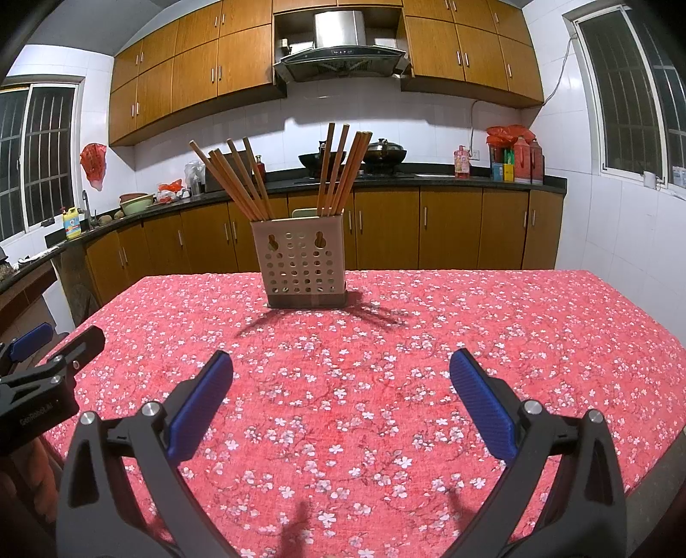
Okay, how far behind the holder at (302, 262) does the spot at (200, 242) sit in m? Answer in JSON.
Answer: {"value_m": 1.163}
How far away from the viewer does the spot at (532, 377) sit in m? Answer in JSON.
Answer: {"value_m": 0.227}
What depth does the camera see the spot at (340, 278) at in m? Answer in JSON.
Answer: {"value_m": 0.396}
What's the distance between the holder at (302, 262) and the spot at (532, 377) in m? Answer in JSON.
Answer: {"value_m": 0.347}
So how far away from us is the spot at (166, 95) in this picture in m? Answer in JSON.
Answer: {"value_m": 1.297}
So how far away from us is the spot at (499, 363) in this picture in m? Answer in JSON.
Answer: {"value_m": 0.261}
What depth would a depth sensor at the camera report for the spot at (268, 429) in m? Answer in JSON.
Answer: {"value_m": 0.208}
